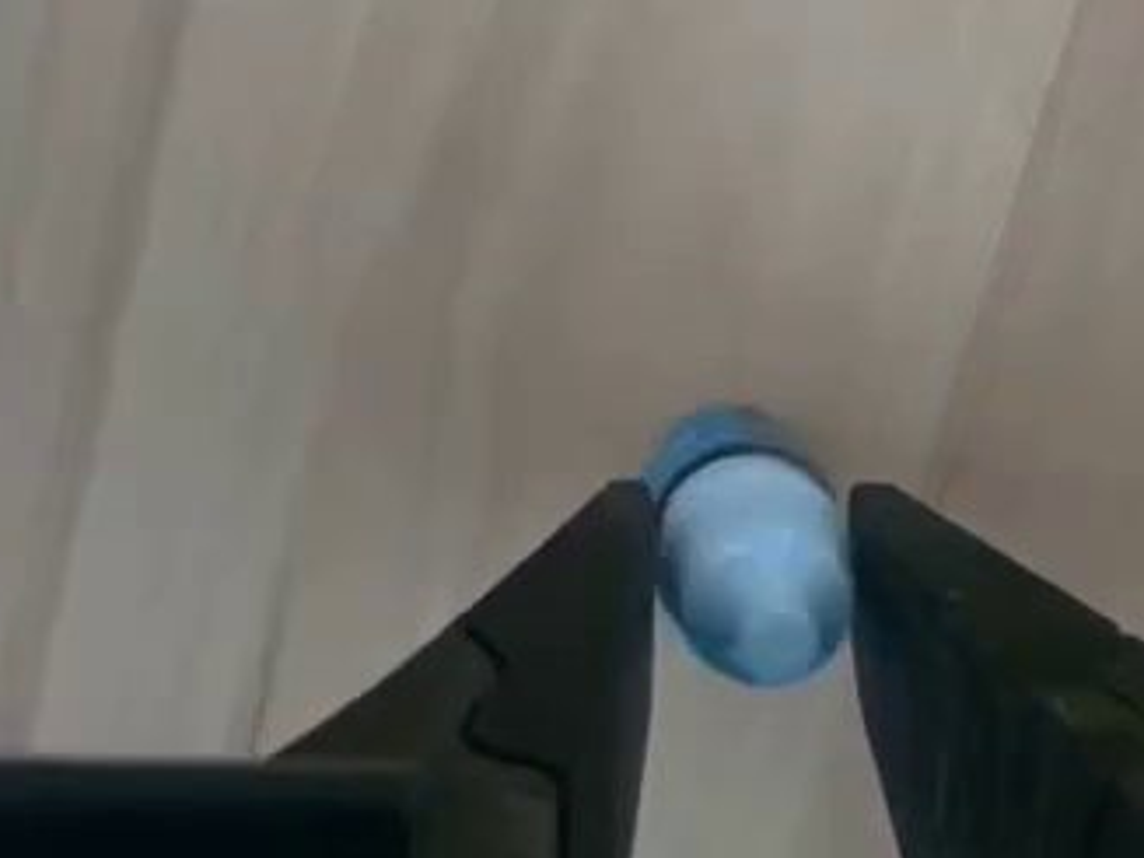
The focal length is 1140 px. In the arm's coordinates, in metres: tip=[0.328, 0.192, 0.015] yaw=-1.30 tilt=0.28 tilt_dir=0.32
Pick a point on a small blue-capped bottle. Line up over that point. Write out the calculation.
Small blue-capped bottle: at (743, 586)
Where the gripper would land: (752, 569)
Gap right in the picture ~ -0.003 m
Gap up in the picture ~ 0.002 m
Picture right, in the arm's axes = (cos(yaw), sin(yaw)) = (cos(-1.30), sin(-1.30)) = (0.267, -0.964)
Picture up, in the arm's axes = (-sin(yaw), cos(yaw)) = (0.964, 0.267)
Move = gap right * picture right + gap up * picture up = -0.003 * (0.267, -0.964) + 0.002 * (0.964, 0.267) = (0.001, 0.003) m
Target = tip + move = (0.328, 0.192) + (0.001, 0.003) = (0.329, 0.195) m
Length of the move = sqrt(0.001**2 + 0.003**2) = 0.003 m
Already lined up (within 0.02 m)? 0.003 < 0.02, so yes
